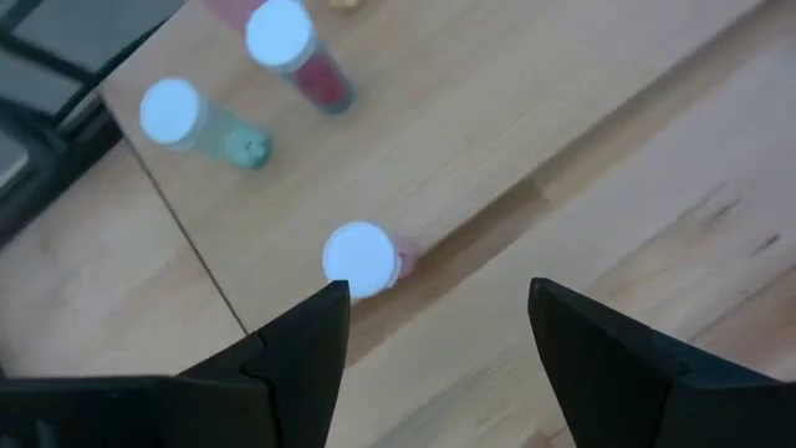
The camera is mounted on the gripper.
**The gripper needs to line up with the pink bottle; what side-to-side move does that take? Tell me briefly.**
2.3 centimeters left or so.

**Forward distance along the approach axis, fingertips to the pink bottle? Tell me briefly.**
The pink bottle is 2.8 centimeters ahead.

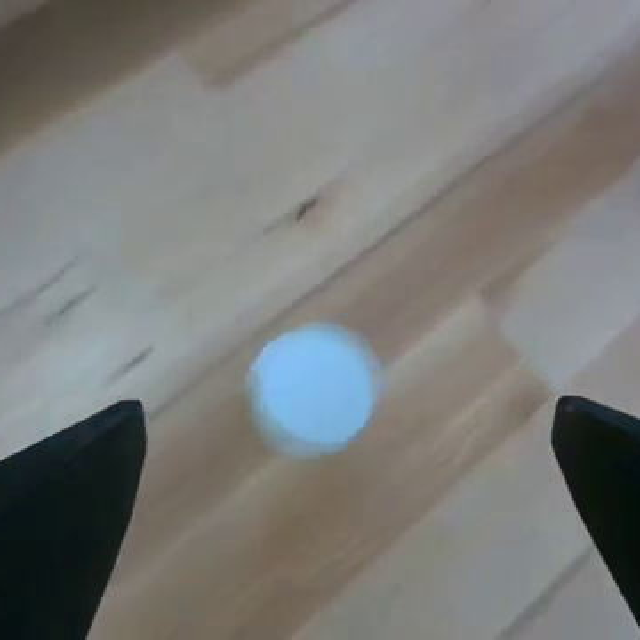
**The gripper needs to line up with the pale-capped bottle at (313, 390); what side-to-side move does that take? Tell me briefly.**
0.7 centimeters left or so.

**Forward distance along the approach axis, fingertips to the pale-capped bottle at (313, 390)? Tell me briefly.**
The pale-capped bottle at (313, 390) is 1.4 centimeters ahead.

